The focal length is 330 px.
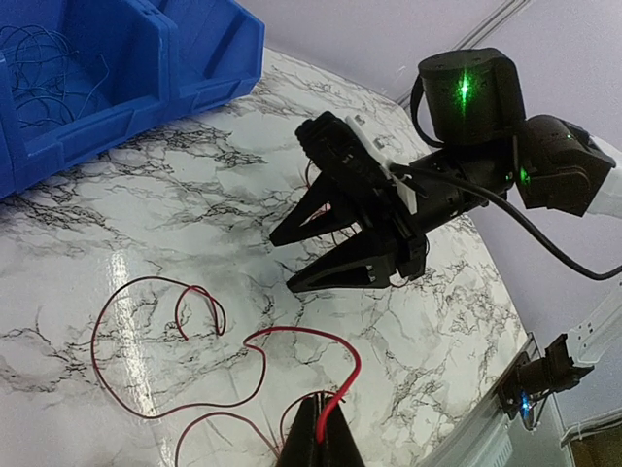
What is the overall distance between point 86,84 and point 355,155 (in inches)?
12.26

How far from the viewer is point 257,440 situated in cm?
21.4

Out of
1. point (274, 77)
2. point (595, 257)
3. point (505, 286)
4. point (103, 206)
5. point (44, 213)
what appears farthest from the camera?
point (505, 286)

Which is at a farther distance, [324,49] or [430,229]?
[324,49]

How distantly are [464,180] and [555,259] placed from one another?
620mm

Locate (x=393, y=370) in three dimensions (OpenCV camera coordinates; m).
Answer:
(0.083, 0.142, 0.334)

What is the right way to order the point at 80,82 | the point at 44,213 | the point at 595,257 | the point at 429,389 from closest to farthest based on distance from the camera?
the point at 44,213
the point at 80,82
the point at 429,389
the point at 595,257

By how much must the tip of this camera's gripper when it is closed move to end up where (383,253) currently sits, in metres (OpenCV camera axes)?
(0.042, -0.045, 0.118)

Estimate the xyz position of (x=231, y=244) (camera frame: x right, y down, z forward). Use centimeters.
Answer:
(-7.8, 0.4, 29.4)

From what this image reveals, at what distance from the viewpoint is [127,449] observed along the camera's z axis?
0.158 meters

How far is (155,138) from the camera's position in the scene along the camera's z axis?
0.298m

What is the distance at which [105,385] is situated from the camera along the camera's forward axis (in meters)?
0.172

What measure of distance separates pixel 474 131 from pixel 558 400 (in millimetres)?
772

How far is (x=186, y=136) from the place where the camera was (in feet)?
1.069

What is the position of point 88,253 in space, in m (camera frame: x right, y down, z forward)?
(-0.173, 0.010, 0.207)

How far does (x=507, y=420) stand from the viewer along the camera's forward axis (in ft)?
1.392

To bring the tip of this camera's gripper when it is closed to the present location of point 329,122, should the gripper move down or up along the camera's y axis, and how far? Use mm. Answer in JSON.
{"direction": "up", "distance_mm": 115}

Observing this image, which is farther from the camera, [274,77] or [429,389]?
[274,77]

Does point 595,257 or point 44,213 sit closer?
point 44,213

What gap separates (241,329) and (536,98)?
2.705ft

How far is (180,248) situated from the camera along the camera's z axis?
0.854 ft

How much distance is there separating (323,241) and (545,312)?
0.632 m

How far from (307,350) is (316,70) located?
0.579 metres

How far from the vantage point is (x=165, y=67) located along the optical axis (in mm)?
236

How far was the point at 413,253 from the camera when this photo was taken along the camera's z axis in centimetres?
21.7

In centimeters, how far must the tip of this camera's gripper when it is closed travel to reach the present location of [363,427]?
22.2

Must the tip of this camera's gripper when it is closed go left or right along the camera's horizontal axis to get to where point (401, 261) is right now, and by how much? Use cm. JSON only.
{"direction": "right", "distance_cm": 6.0}
